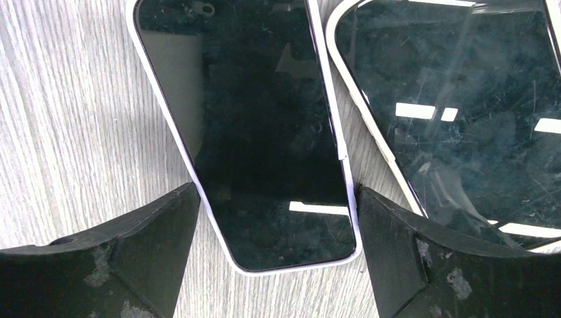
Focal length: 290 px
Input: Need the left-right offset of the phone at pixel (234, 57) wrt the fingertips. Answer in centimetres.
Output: 1.7 cm left
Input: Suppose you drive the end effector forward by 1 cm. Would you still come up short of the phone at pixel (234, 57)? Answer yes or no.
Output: yes
